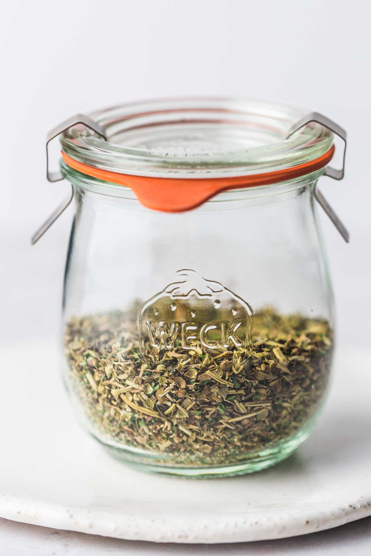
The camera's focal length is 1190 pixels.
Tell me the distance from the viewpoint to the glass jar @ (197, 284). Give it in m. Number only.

0.294

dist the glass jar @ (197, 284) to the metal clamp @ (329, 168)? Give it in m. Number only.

0.051

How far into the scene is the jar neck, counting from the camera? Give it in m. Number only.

0.290

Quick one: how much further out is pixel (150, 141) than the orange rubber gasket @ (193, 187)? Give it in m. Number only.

0.064

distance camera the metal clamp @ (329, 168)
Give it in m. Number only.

0.315

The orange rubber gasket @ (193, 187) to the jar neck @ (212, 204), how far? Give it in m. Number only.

0.011

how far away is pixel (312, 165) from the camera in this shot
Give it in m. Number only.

0.294

